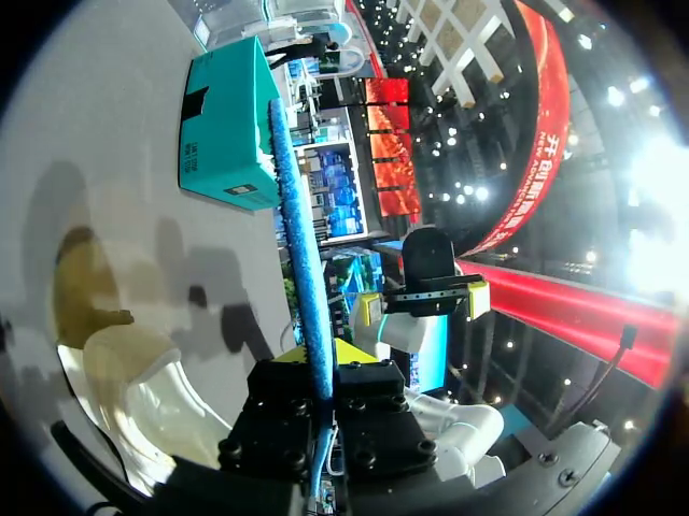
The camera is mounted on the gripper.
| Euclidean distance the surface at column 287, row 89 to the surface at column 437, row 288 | 18.6 ft |
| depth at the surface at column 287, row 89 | 13.6 ft |
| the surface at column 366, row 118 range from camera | 19.1 ft |
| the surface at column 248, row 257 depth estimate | 1.9 ft |
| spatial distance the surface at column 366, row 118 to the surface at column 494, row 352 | 23.6 ft |
